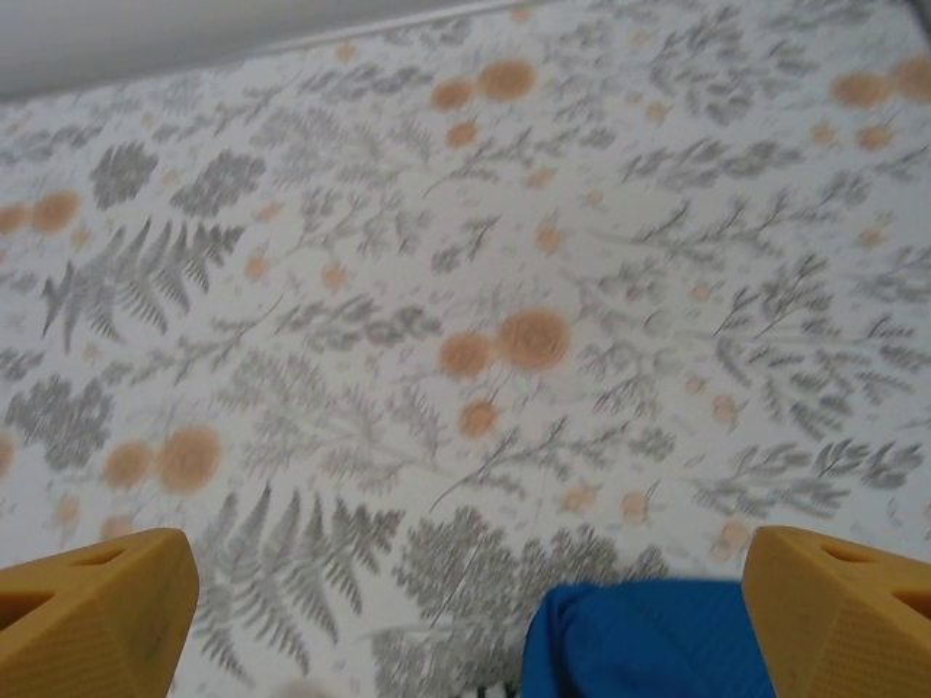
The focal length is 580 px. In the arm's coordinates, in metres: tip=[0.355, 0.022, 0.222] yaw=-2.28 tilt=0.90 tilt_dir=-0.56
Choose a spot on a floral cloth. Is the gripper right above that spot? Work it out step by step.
Floral cloth: at (463, 316)
Where the gripper would land: (547, 590)
Error right in the picture ≈ -0.042 m
Error up in the picture ≈ 0.153 m
Picture right, in the arm's axes = (cos(yaw), sin(yaw)) = (cos(-2.28), sin(-2.28)) = (-0.651, -0.759)
Picture up, in the arm's axes = (-sin(yaw), cos(yaw)) = (0.759, -0.651)
Move = error right × picture right + error up × picture up = -0.042 × (-0.651, -0.759) + 0.153 × (0.759, -0.651) = (0.143, -0.068) m
New position = tip + move = (0.355, 0.022) + (0.143, -0.068) = (0.498, -0.046) m
Length of the move = √(0.143² + (-0.068)²) = 0.158 m
Lined up (within 0.02 m)? 0.158 ≥ 0.02, so no
